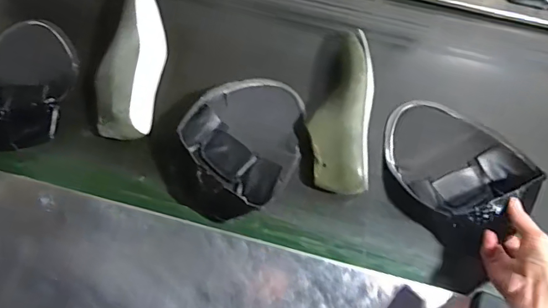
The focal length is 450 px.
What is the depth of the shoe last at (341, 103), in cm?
66.0
